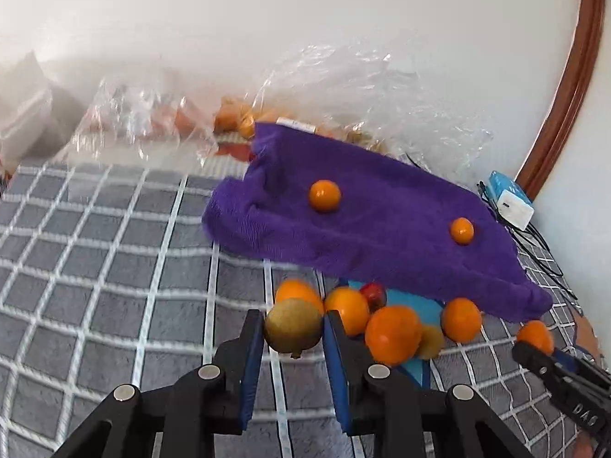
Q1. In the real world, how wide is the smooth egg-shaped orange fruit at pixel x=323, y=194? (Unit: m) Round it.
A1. 0.03 m.

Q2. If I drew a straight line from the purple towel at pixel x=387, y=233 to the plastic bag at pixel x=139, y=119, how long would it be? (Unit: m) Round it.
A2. 0.31 m.

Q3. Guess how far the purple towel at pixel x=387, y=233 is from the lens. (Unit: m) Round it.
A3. 0.29 m.

